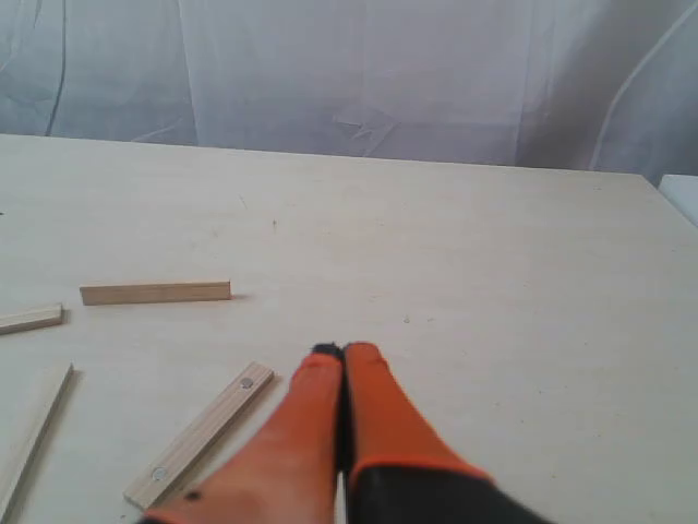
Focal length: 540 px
Say the depth of the spot at 349,111.
A: 79.1 centimeters
B: 52.0 centimeters
Answer:
A
Depth reading at the spot at 41,430?
A: 16.3 centimeters
B: 31.8 centimeters
C: 62.0 centimeters
Answer:
B
How far away does the spot at 664,296 sit from the point where this was shot?
A: 46.2 centimeters
B: 27.5 centimeters
Answer:
A
closer one? the spot at 376,73 / the spot at 514,185
A: the spot at 376,73
B: the spot at 514,185
Answer:
B
Less than 19 centimeters from the camera: is that where the spot at 88,357 is?
A: Yes
B: No
Answer:
B
the depth at the spot at 377,245?
A: 32.1 centimeters
B: 50.8 centimeters
Answer:
B
